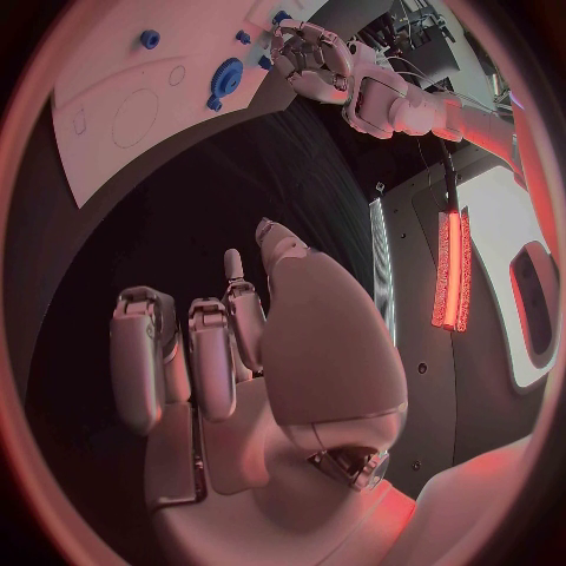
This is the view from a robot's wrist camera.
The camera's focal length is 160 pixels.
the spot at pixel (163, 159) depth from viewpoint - 22.1 cm.
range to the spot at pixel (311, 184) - 126.5 cm.
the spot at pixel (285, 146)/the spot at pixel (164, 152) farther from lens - The spot at pixel (285, 146).
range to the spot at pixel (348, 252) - 148.4 cm.
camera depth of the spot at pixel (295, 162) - 115.7 cm.
